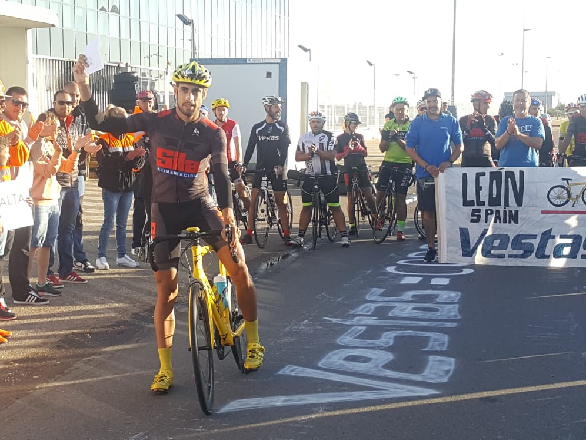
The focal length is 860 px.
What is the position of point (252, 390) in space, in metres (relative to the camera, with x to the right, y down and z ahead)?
(-0.26, 1.11, 5.61)

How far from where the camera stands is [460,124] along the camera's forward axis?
13411 millimetres

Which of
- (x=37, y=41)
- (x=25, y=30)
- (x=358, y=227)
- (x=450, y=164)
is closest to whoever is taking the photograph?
(x=450, y=164)

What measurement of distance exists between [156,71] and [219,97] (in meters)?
21.5

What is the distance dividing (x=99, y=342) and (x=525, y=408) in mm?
3414

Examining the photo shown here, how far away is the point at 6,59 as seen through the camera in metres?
25.8

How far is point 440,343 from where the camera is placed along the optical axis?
6.88m

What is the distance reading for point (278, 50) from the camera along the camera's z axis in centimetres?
6951

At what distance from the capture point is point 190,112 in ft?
18.3

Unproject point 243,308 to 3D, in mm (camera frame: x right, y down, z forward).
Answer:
(-348, 617, 5995)

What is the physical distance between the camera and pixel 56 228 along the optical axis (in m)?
8.62

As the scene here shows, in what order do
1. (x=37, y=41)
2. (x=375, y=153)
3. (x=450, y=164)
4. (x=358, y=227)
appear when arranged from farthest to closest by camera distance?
(x=375, y=153)
(x=37, y=41)
(x=358, y=227)
(x=450, y=164)

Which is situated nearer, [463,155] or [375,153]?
[463,155]

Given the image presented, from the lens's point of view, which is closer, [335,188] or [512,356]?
[512,356]

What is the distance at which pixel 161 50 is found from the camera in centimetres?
4525

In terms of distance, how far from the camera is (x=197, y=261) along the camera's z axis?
541 centimetres

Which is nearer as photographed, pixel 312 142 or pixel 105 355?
pixel 105 355

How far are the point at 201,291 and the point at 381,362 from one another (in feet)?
5.52

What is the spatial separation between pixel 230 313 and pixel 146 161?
5.14 meters

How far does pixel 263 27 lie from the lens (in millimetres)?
65590

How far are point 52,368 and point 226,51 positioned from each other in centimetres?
5233

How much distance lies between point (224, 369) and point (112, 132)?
1882 millimetres

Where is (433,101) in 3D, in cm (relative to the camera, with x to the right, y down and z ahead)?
(180, -152, 1114)
